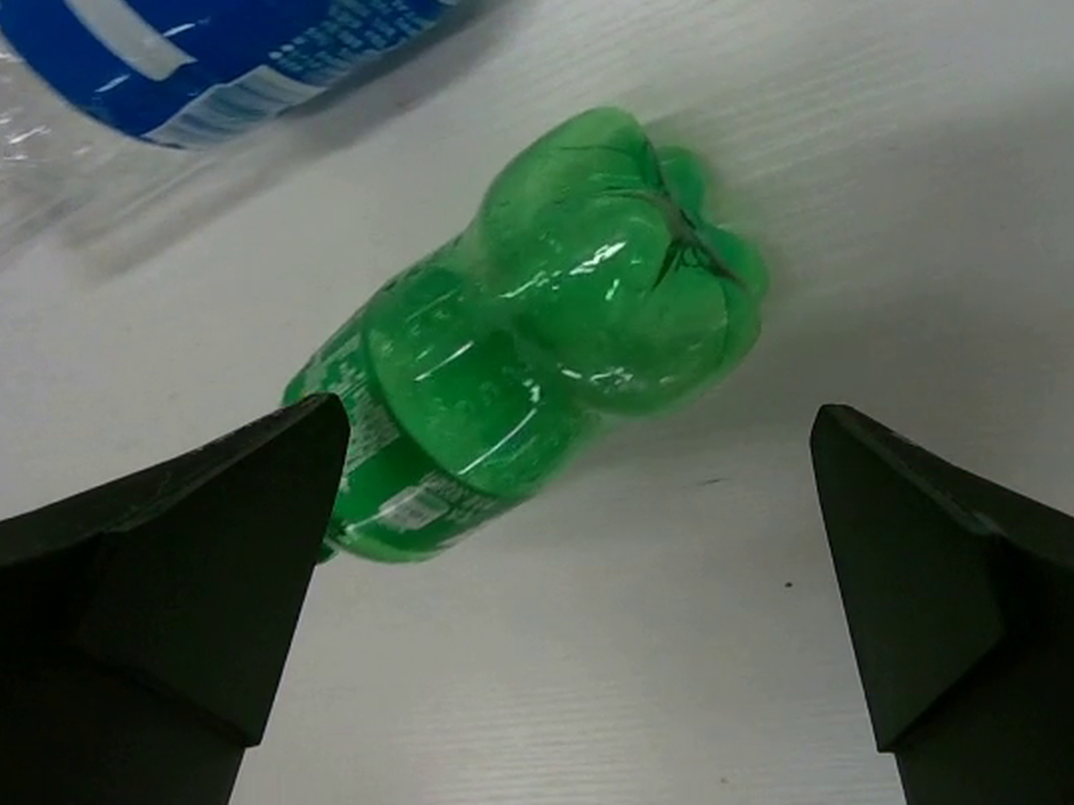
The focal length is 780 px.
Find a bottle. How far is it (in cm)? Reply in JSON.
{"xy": [590, 301], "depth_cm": 14.2}
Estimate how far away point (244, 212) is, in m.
0.219
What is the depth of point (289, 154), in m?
0.208
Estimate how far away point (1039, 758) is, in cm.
7.4
